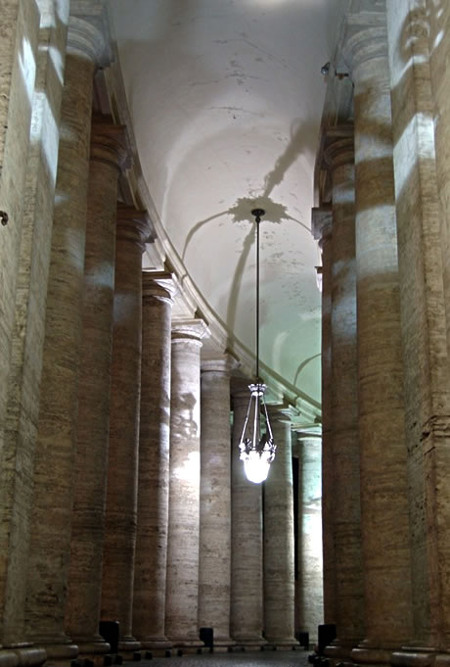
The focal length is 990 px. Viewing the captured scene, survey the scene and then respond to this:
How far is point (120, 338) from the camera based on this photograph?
53.7ft

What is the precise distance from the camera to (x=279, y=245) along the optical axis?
24.8m

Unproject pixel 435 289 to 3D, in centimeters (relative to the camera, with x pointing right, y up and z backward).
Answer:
(162, 34, -762)

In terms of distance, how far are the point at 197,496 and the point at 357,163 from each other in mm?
11403

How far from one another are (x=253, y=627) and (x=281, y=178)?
11519mm

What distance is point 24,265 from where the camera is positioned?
774cm

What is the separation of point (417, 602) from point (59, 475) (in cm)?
399

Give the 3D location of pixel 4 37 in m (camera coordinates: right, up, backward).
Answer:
(-1.57, 2.10, -7.06)

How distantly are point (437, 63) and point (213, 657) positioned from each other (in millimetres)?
14164

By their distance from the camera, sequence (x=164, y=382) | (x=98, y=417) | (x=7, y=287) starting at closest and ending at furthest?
(x=7, y=287), (x=98, y=417), (x=164, y=382)

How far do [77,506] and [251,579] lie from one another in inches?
560

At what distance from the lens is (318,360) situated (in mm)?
32281

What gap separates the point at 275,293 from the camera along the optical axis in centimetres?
2759

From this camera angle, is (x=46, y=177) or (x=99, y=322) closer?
(x=46, y=177)

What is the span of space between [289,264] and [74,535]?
14.8m

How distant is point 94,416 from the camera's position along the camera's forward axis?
42.3 ft

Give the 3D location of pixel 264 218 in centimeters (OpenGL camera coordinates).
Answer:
(94, 270, -2350)

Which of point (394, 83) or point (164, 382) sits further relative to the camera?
point (164, 382)

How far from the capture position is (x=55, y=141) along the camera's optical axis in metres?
8.82

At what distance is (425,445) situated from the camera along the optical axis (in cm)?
740

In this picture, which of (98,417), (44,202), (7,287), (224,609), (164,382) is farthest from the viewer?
(224,609)

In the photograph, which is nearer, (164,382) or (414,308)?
(414,308)

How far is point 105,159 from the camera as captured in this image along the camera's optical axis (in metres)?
14.5
